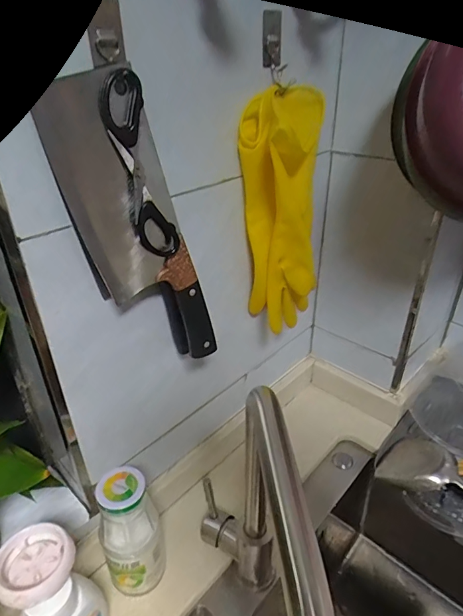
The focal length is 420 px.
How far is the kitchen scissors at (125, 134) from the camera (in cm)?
35.6
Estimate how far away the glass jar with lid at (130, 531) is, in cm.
45.6
